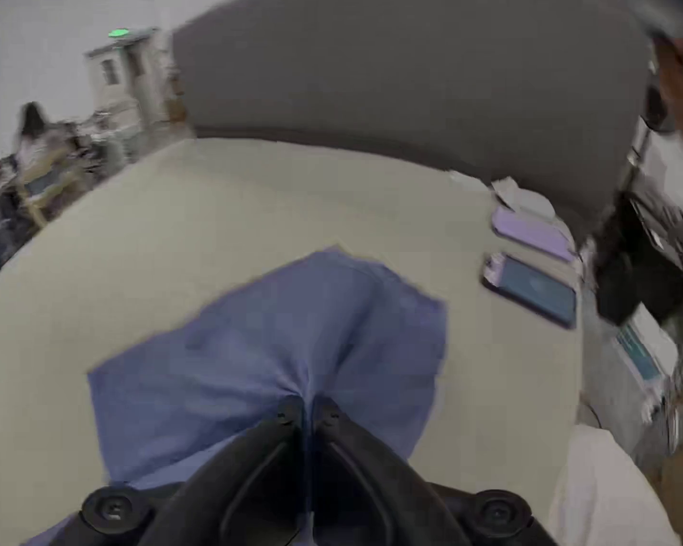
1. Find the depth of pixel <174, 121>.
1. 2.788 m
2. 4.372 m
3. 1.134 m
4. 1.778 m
2. 4.372 m
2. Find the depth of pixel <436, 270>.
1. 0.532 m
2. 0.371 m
2. 0.371 m
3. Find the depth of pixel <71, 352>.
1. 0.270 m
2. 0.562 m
1. 0.270 m
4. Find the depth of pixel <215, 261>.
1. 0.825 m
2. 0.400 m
2. 0.400 m
